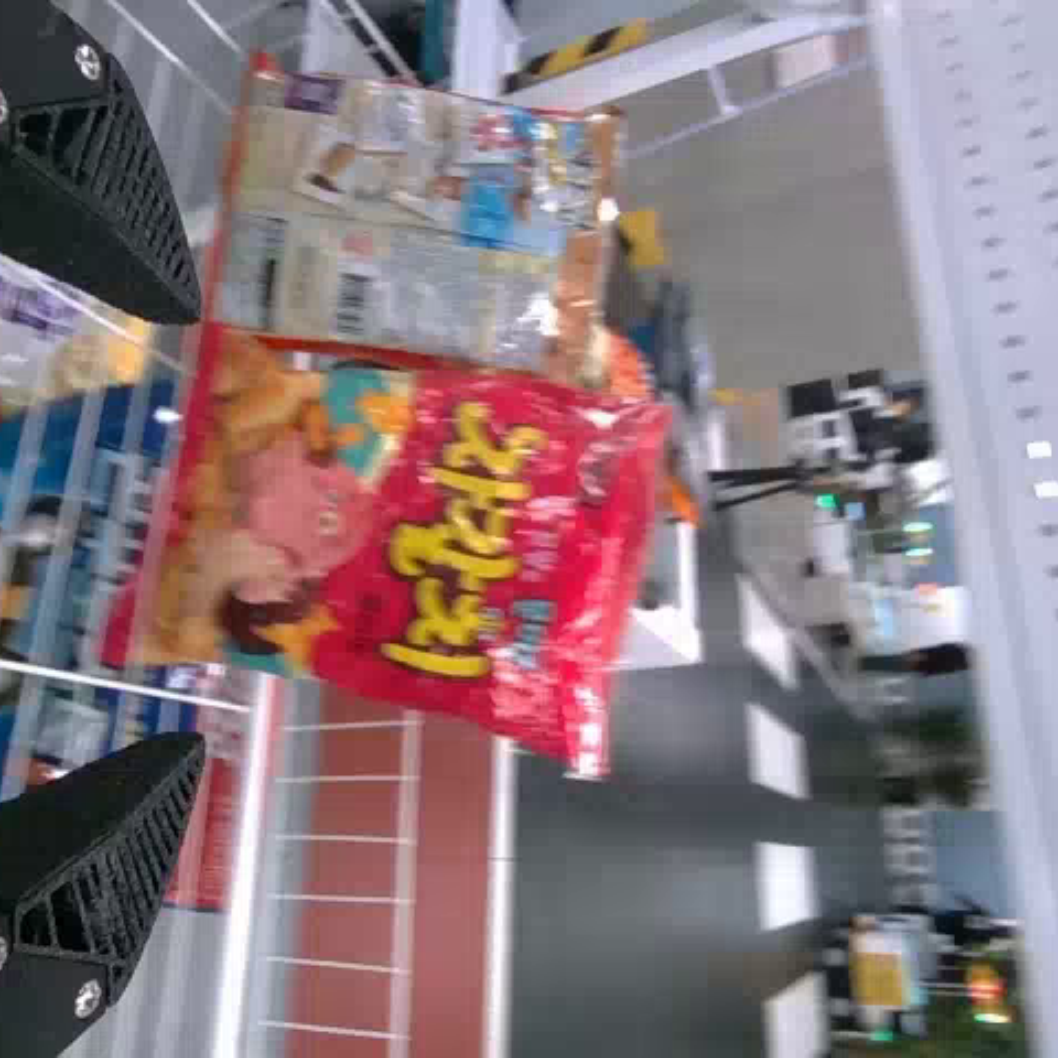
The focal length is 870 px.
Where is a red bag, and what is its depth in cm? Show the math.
Location: (426, 538)
Endpoints: (174, 484), (633, 592)
Apparent size = √((633 - 174)² + (592 - 484)²) = 472 px
Physical size ≈ 22.8 cm
Depth = focal length × physical size / apparent size = 870 × 22.8 / 472 = 42.0 cm
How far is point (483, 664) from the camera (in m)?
0.37
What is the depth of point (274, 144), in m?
0.45
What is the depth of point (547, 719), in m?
0.36
